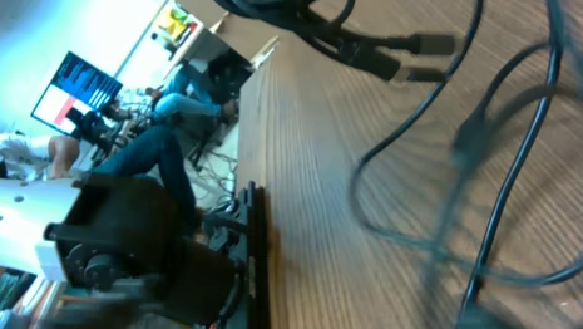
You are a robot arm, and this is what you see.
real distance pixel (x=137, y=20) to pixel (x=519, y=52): 149 inches
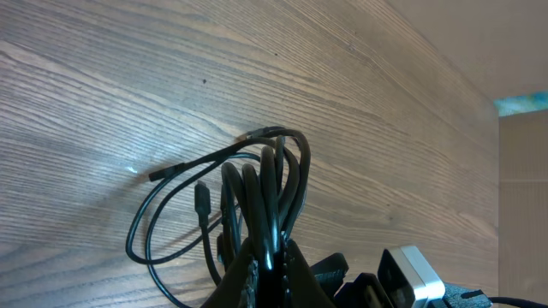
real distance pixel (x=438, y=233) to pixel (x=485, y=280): 11 inches
